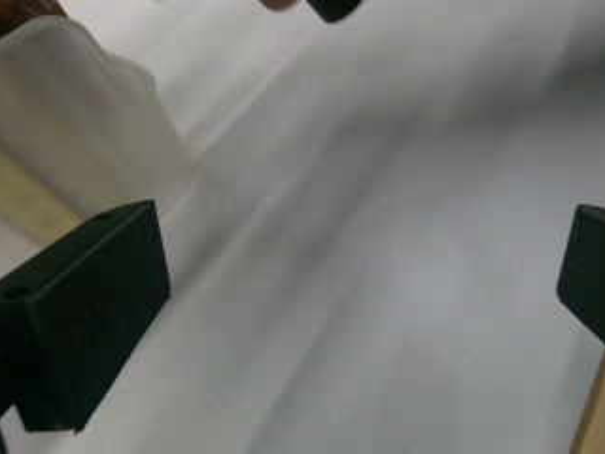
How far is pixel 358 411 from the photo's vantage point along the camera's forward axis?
125mm

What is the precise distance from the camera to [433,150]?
0.176m

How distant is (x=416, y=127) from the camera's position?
0.186m

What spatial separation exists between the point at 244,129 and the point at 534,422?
0.174 m

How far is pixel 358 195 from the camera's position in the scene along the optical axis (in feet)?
0.566

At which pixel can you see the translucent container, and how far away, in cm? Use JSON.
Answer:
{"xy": [76, 123], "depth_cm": 14.0}

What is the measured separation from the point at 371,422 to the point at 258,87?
17.8 cm

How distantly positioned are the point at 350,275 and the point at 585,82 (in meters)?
0.141

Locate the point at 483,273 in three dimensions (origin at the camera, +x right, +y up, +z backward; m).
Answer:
(0.064, -0.016, -0.140)

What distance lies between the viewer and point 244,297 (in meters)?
0.158

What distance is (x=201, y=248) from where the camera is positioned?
176 mm

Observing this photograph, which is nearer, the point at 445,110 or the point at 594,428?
the point at 594,428

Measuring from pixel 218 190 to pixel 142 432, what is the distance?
102 millimetres

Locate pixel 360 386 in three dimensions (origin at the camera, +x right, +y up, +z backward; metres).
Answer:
(0.019, -0.051, -0.129)

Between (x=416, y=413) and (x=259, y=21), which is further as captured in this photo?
(x=259, y=21)

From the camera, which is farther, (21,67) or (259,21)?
(259,21)

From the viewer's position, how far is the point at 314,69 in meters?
0.227

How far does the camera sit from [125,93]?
149 millimetres
